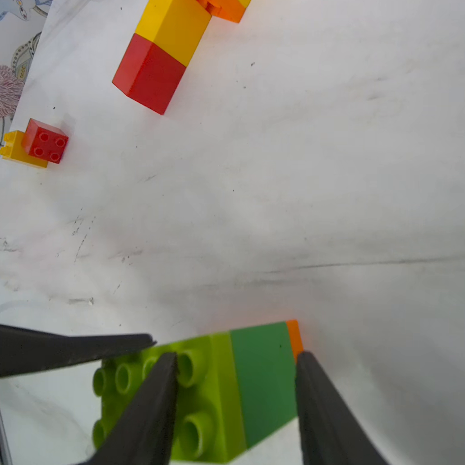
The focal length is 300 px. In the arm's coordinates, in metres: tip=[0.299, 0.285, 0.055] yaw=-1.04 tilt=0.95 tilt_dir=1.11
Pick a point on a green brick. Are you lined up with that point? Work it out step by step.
Green brick: pixel (260, 344)
Where the gripper would land if lowered straight down: (239, 375)
Gap right in the picture ~ 0.002 m
Gap up in the picture ~ 0.007 m
Picture right, in the arm's axes = (cos(yaw), sin(yaw)) = (cos(-1.04), sin(-1.04)) = (0.506, -0.862)
Picture up, in the arm's axes = (-sin(yaw), cos(yaw)) = (0.862, 0.506)
Move = gap right * picture right + gap up * picture up = 0.002 * (0.506, -0.862) + 0.007 * (0.862, 0.506) = (0.007, 0.002) m
Goal = tip + move = (0.299, 0.285) + (0.007, 0.002) = (0.306, 0.287) m
Distance to move = sqrt(0.007**2 + 0.002**2) = 0.007 m
Lined up (within 0.02 m)? 0.007 < 0.02, so yes
